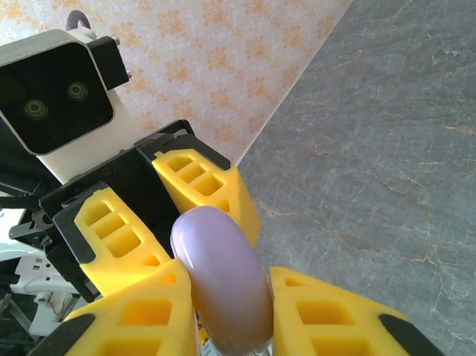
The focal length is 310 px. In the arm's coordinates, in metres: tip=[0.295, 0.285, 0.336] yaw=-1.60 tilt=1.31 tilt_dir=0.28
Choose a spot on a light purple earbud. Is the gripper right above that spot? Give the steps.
Light purple earbud: at (231, 295)
Where the gripper would land: (236, 280)
Gap right in the picture ≈ 0.008 m
Gap up in the picture ≈ -0.008 m
Picture right, in the arm's axes = (cos(yaw), sin(yaw)) = (cos(-1.60), sin(-1.60)) = (-0.029, -1.000)
Picture up, in the arm's axes = (-sin(yaw), cos(yaw)) = (1.000, -0.029)
Move = gap right × picture right + gap up × picture up = 0.008 × (-0.029, -1.000) + (-0.008) × (1.000, -0.029) = (-0.008, -0.008) m
New position = tip + move = (0.295, 0.285) + (-0.008, -0.008) = (0.287, 0.277) m
Length of the move = √((-0.008)² + (-0.008)²) = 0.011 m
Lined up (within 0.02 m)? 0.011 < 0.02, so yes
